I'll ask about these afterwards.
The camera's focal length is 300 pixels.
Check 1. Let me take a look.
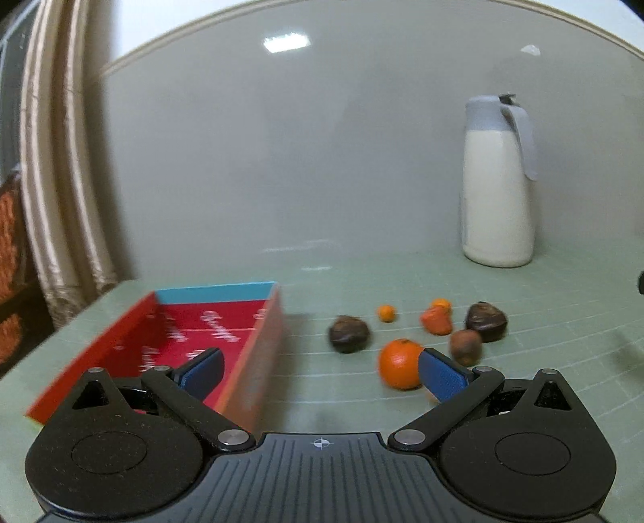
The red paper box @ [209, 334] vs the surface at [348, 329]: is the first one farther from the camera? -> yep
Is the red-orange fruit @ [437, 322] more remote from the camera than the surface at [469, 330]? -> yep
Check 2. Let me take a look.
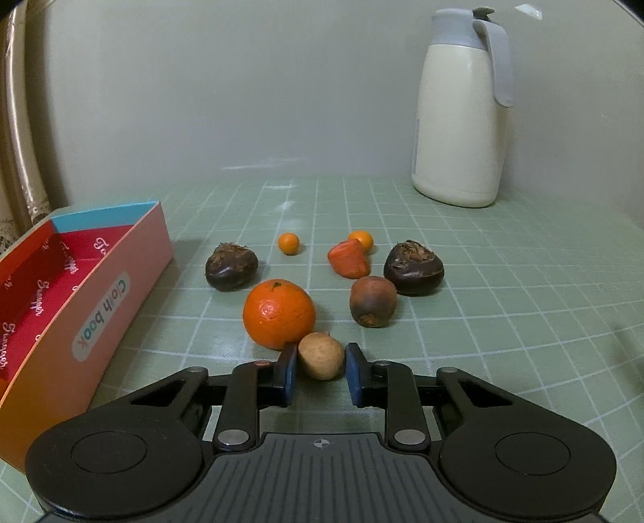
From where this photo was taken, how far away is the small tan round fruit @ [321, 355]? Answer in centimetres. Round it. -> 14 cm
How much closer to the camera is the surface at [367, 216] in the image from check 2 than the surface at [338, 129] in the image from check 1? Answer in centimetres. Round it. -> 16 cm
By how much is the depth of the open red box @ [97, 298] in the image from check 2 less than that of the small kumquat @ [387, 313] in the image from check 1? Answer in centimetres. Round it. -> 17 cm
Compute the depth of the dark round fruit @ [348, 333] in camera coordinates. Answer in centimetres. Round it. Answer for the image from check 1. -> 28 cm
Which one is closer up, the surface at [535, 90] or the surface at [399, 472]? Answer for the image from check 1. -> the surface at [399, 472]
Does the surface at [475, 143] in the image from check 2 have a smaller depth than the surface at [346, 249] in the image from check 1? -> yep
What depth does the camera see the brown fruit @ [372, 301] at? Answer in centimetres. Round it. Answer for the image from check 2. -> 18 cm
